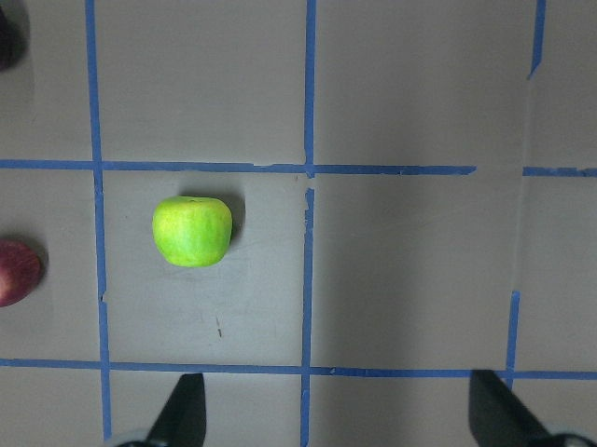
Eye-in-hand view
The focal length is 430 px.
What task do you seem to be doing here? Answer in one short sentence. I seem to be picking up or placing fruit-like items on a marked surface.
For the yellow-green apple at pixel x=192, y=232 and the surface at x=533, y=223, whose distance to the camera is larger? surface at x=533, y=223
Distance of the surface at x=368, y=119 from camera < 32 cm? No.
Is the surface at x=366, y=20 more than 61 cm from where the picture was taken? No.
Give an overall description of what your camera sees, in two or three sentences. A pale grey surface is divided into a grid by strips of blue tape, with some gaps in the lines. A bright green, apple-like item sits in one cell, while a dark red round item and a very dark object are partly cut off at the left edge. The dark tips of my gripper show along the bottom of the view.
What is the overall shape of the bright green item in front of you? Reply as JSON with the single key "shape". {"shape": "roundish"}
